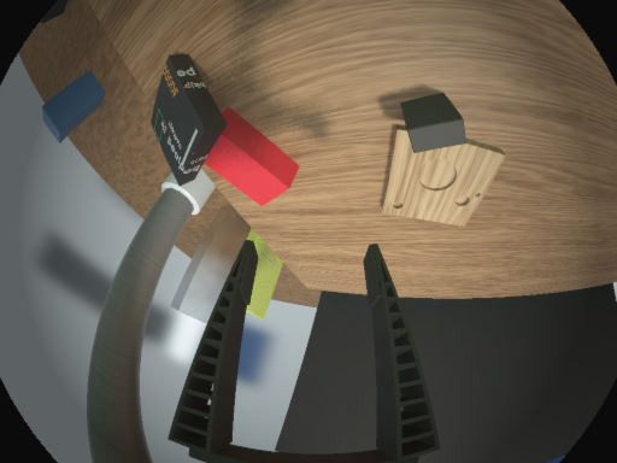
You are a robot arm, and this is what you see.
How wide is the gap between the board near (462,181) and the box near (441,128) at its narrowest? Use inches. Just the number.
0.2
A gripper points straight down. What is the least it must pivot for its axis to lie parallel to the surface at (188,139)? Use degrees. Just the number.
62
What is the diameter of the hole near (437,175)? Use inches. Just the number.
1.6
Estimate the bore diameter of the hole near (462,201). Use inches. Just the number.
0.7
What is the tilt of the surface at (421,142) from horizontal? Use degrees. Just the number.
0
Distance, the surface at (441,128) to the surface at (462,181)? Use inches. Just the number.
3.9
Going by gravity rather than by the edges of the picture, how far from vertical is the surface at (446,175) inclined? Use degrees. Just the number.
89
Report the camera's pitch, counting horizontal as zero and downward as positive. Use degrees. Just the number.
32
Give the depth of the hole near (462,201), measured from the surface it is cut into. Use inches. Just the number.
0.2
